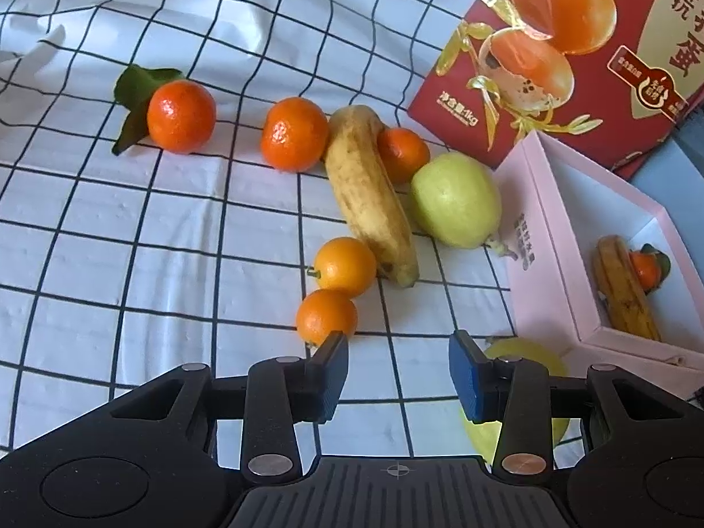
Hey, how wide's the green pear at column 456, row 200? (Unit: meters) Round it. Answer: Something like 0.06 m.
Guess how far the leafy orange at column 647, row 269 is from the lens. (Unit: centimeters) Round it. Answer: Depth: 37 cm.
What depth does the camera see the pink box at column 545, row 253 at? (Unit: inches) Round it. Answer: Roughly 11 in from the viewpoint.
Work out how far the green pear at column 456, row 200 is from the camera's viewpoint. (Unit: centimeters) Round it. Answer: Close to 27 cm.
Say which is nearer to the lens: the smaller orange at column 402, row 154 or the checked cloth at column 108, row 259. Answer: The checked cloth is closer to the camera.
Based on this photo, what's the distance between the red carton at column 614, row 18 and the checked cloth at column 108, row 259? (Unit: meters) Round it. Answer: Looks like 0.39 m.
